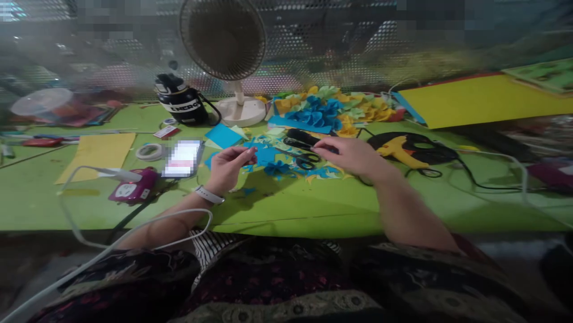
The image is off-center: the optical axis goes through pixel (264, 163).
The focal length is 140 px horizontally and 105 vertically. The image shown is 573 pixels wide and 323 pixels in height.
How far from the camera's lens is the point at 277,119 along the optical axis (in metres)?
0.486

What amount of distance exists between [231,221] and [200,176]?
165mm

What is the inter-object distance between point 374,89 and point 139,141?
0.884 m

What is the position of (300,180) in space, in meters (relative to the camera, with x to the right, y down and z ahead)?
(0.088, 0.054, 0.339)

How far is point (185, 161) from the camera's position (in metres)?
0.384

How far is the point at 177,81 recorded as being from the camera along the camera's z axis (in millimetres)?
373

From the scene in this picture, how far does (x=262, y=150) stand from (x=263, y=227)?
252mm

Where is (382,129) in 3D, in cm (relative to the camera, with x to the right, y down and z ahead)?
(37.8, -14.0, 44.6)

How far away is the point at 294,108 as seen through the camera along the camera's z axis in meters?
0.484

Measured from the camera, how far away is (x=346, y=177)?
340mm

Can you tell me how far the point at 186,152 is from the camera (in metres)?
0.402

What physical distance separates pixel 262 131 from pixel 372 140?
1.109 ft

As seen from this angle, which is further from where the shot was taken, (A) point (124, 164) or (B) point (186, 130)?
(B) point (186, 130)

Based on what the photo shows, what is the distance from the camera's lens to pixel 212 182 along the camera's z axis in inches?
9.87

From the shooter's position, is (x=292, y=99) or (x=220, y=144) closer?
(x=220, y=144)

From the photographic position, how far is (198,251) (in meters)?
0.435

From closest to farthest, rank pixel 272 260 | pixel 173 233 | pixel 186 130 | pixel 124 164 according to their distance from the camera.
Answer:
1. pixel 173 233
2. pixel 272 260
3. pixel 124 164
4. pixel 186 130

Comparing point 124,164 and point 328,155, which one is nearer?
point 328,155

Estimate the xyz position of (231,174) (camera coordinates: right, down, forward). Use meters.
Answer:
(-0.061, 0.028, 0.254)

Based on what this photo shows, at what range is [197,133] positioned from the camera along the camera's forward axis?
1.514 ft

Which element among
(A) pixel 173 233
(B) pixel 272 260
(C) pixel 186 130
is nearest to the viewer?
(A) pixel 173 233

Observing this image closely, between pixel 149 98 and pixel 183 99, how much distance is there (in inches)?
12.21

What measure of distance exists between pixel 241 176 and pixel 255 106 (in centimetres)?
33.6
